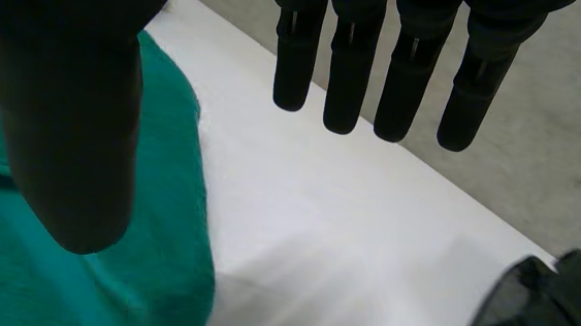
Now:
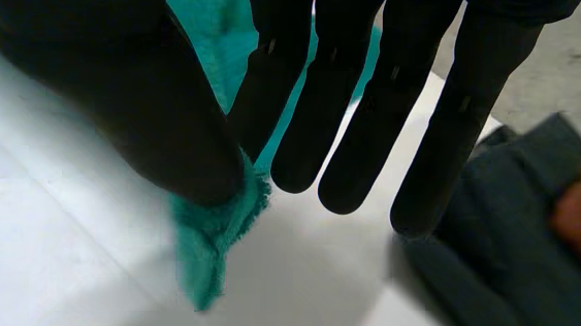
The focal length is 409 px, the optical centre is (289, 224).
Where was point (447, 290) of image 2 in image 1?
out of view
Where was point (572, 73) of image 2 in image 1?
[578, 194]
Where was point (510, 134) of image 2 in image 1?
[539, 264]
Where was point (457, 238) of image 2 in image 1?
out of view
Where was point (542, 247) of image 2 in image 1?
out of view
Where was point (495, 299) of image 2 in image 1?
out of view
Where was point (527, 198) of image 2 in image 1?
out of view
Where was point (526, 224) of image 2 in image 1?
out of view
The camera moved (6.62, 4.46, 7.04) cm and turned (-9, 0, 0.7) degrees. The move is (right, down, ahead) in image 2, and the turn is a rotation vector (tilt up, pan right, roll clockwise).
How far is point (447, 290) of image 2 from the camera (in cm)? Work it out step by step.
In image 1: out of view, so can't triangulate
Depth by eye ≈ 19.6 cm
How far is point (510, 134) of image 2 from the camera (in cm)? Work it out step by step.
In image 1: (539, 264)
Lens distortion: small
Without the rotation = (539, 264) rotated by (9, 0, -0.7) degrees = (538, 197)
Shift in y = 197 - 134 = 63 px
Pixels from centre = 197 - 224 = -27 px
Depth = (focal length · move down - pixels from centre · move ahead) / shift = (409 · 4.46 - (-27) · 7.04) / 63 = (1824.14 - (-190.08)) / 63 = 2014.22 / 63 = 32.0 cm
